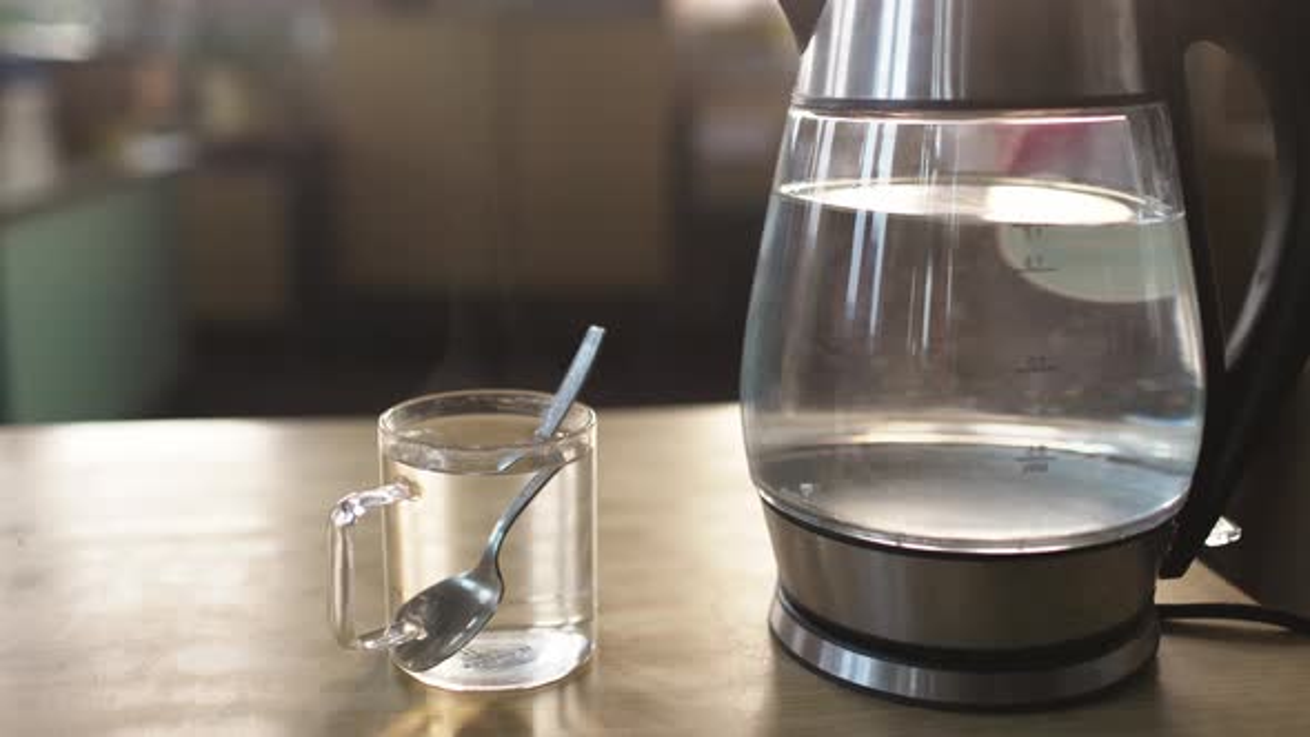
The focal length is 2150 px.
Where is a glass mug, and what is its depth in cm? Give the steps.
Location: (458, 529)
Edge pixels: (451, 394), (511, 689)
Apparent size = sqrt((511 - 451)^2 + (689 - 394)^2) = 301 px
Physical size ≈ 10.5 cm
Depth = focal length * physical size / apparent size = 2150 * 10.5 / 301 = 75.0 cm
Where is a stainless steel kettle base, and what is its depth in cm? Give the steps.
Location: (951, 675)
Edge pixels: (778, 640), (1142, 667)
Apparent size = sqrt((1142 - 778)^2 + (667 - 640)^2) = 365 px
Physical size ≈ 12.4 cm
Depth = focal length * physical size / apparent size = 2150 * 12.4 / 365 = 73.0 cm
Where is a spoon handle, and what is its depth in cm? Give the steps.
Location: (571, 382)
Edge pixels: (542, 438), (600, 327)
Apparent size = sqrt((600 - 542)^2 + (438 - 327)^2) = 125 px
Physical size ≈ 4.4 cm
Depth = focal length * physical size / apparent size = 2150 * 4.4 / 125 = 75.7 cm
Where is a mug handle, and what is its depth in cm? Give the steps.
Location: (347, 569)
Edge pixels: (358, 491), (360, 649)
Apparent size = sqrt((360 - 358)^2 + (649 - 491)^2) = 158 px
Physical size ≈ 5.3 cm
Depth = focal length * physical size / apparent size = 2150 * 5.3 / 158 = 72.1 cm
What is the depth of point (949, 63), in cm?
69.7
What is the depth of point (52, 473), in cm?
95.8
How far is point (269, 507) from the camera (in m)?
0.923
